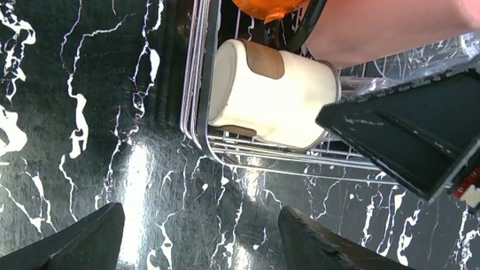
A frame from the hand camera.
If you average the pixel positions of the beige cup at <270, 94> and the salmon-pink tumbler, is the result to the left or right of the salmon-pink tumbler? left
Suppose a robot drags the salmon-pink tumbler a little to the left. Relative to the image, is that toward the centre or away from the centre? toward the centre
If x were measured leftward from the right edge, which of the dish rack at <333, 160> and the image centre would have the higher x, the centre or the object? the centre
Suppose you tipped the photo onto its side so its top edge faced right. Which of the beige cup or the salmon-pink tumbler would sit nearer the right edge? the salmon-pink tumbler
During a left-to-right gripper sweep in the camera's view, is the beige cup reached after or before the gripper's present spot? after
